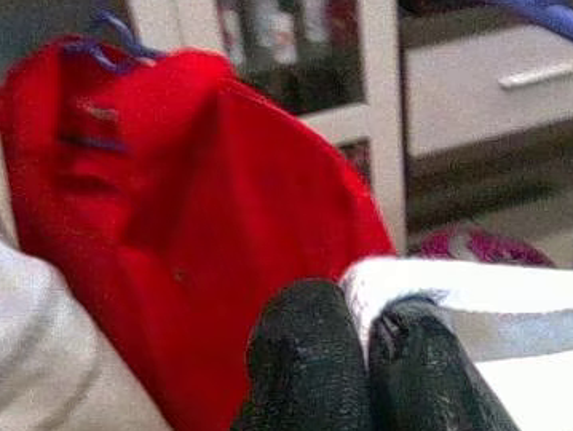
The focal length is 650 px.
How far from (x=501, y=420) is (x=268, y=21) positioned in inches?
42.06

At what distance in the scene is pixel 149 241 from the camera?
53.6 cm

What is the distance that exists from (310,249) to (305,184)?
0.05m

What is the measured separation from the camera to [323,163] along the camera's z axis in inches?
16.31

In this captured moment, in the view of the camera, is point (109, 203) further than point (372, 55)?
No

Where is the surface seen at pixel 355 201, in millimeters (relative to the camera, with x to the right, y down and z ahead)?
(45, -8, 417)

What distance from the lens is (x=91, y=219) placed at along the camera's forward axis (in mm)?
543

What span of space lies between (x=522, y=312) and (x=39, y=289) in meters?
0.34

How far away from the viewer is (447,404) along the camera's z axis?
64mm

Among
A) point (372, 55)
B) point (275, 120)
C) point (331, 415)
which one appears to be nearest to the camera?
point (331, 415)

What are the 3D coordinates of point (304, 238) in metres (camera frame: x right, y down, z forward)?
(0.013, 0.016, 0.452)

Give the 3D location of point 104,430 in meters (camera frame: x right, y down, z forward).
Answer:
(-0.123, 0.146, 0.434)

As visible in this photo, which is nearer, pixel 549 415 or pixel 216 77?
pixel 549 415

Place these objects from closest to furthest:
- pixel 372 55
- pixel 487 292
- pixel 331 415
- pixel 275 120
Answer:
pixel 331 415 < pixel 487 292 < pixel 275 120 < pixel 372 55

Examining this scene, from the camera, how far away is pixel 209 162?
1.507ft

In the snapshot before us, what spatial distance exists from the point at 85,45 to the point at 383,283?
1.434 feet

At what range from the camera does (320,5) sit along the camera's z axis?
3.567ft

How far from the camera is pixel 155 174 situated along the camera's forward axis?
466 mm

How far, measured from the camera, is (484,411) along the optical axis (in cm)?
6.4

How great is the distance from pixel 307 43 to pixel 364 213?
29.55 inches

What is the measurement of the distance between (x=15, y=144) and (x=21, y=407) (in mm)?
230

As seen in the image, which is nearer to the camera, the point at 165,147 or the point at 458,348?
the point at 458,348

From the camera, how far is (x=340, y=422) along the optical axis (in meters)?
0.06
